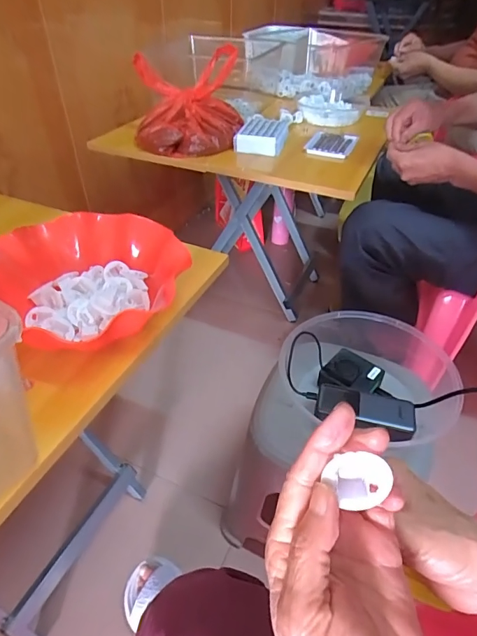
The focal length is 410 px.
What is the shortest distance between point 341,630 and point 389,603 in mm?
42

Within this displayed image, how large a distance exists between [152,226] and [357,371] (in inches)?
14.45

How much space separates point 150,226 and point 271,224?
1116 millimetres

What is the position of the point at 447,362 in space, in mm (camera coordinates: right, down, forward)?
(316, 67, 620)

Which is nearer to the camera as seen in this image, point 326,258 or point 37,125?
point 37,125

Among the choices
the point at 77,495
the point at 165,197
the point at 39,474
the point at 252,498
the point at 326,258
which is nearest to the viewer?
the point at 39,474

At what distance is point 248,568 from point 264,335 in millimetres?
629

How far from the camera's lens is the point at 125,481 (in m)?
0.769

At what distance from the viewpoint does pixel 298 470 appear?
0.199 meters

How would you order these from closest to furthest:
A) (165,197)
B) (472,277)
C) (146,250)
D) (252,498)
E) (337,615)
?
(337,615) < (146,250) < (252,498) < (472,277) < (165,197)

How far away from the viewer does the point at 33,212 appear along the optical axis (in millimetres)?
672

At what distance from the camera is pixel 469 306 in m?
0.811

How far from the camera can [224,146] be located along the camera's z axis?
2.858 ft

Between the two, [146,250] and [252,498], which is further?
[252,498]

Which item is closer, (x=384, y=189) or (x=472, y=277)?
(x=472, y=277)

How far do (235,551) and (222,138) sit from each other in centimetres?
81.9

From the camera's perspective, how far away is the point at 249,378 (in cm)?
107.3

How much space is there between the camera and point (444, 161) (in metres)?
0.725

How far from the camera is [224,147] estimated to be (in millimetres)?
870

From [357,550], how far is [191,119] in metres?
0.866

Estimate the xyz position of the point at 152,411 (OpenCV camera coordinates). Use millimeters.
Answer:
(-204, 222, 974)

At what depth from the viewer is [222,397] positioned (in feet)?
3.389

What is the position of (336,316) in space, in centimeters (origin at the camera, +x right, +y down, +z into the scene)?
(15.7, -0.2, 65.4)
